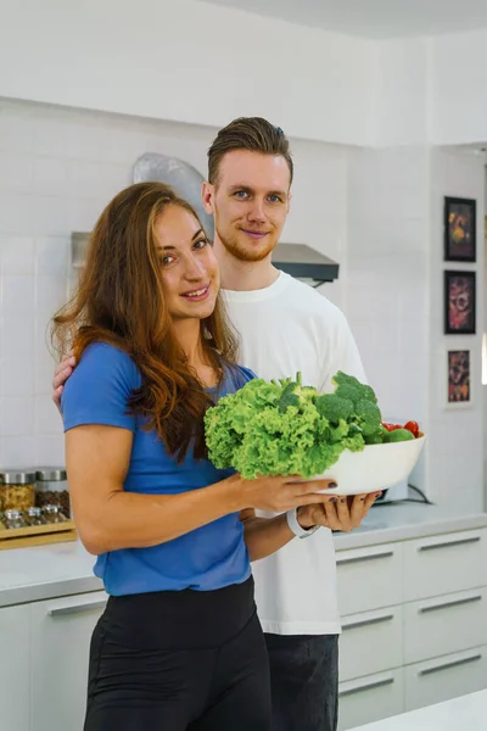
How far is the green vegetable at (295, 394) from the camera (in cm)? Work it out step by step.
Edges: (297, 373), (297, 407)
True span ~ 5.1 cm
Span in the image = 407 - 373 = 34 px
Focal length ~ 1030 px
Depth = focal length * true span / span in the image = 1030 * 5.1 / 34 = 154.5 cm
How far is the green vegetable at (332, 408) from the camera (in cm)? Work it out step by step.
Edges: (316, 407), (353, 407)
True span ~ 5.4 cm
Span in the image = 353 - 316 = 37 px
Depth = focal length * true span / span in the image = 1030 * 5.4 / 37 = 150.3 cm
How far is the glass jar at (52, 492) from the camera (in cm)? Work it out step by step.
Edges: (64, 468), (66, 517)
True span ~ 15.0 cm
Span in the image = sqrt((66 - 64)**2 + (517 - 468)**2) = 49 px
Depth = focal length * true span / span in the image = 1030 * 15.0 / 49 = 315.3 cm
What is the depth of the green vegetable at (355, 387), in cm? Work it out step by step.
Edges: (333, 380), (376, 404)
True span ~ 7.4 cm
Span in the image = sqrt((376 - 333)**2 + (404 - 380)**2) = 49 px
Depth = focal length * true span / span in the image = 1030 * 7.4 / 49 = 155.6 cm
